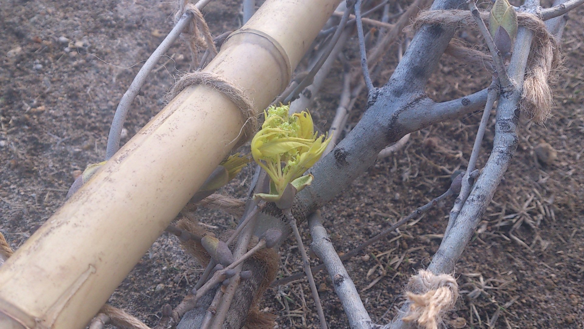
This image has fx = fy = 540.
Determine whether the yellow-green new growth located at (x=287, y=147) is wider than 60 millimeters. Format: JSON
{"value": false}
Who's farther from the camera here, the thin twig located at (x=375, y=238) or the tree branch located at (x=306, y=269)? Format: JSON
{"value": "thin twig"}
